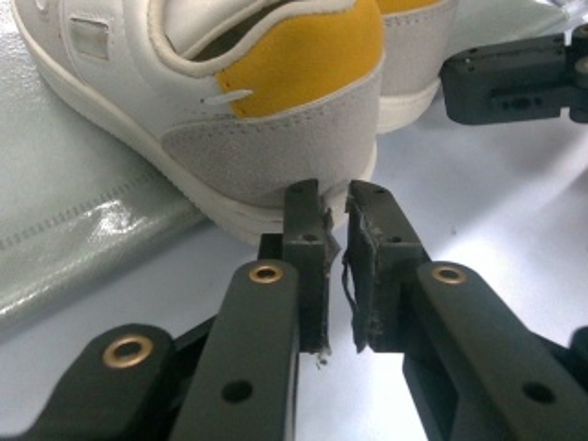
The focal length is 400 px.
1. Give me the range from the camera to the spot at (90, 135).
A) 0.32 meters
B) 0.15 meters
B) 0.15 meters
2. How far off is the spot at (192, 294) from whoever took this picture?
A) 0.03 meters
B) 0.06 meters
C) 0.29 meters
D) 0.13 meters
D) 0.13 meters
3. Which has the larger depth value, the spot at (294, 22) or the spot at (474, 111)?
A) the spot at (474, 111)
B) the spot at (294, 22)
A) the spot at (474, 111)
